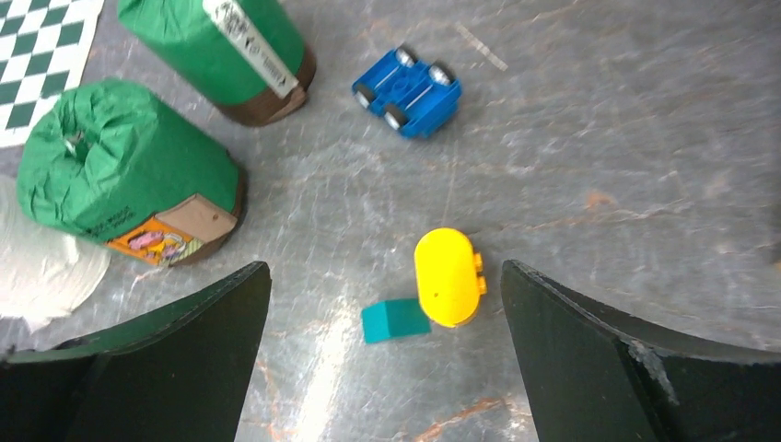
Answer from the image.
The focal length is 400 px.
1. does the bare white roll @ (x=52, y=264) fall within 46 cm of gripper tips
a) Yes
b) No
a
2. In this wrist-cam shot, is the blue toy car @ (x=408, y=89) on the left or the right side of the fingers?
a) right
b) left
a
